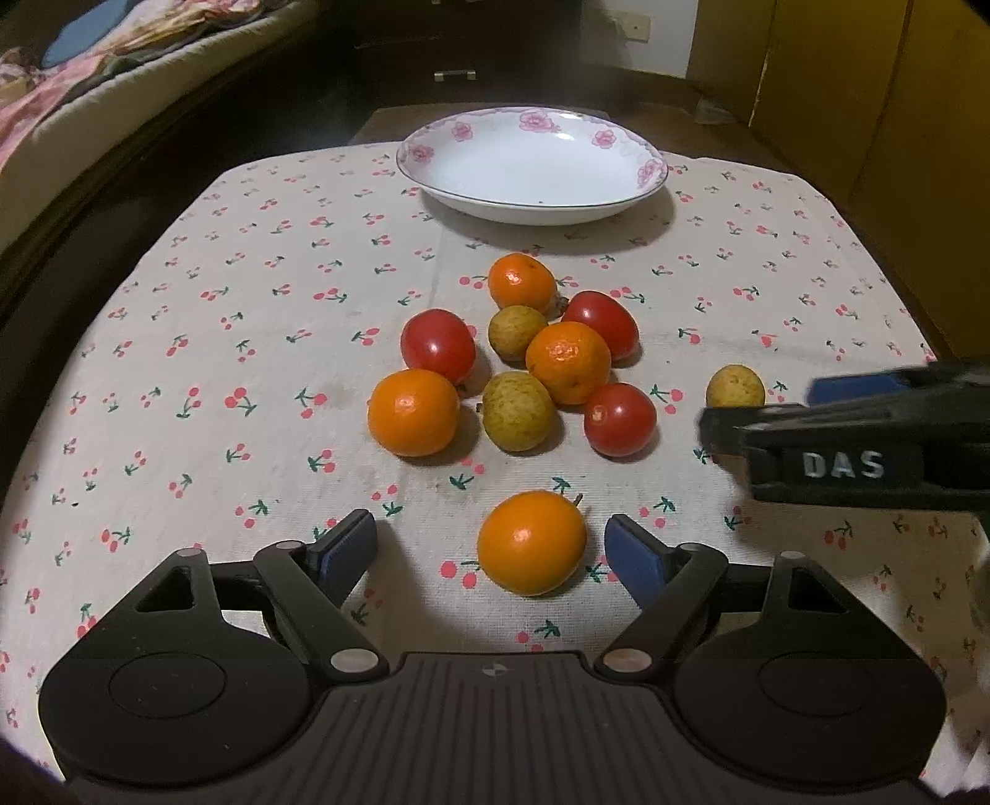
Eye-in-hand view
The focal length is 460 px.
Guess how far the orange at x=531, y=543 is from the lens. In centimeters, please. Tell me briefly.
Maybe 13.4 cm.
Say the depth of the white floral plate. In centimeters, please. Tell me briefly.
Approximately 31.4 cm.
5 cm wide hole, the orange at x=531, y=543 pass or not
Yes
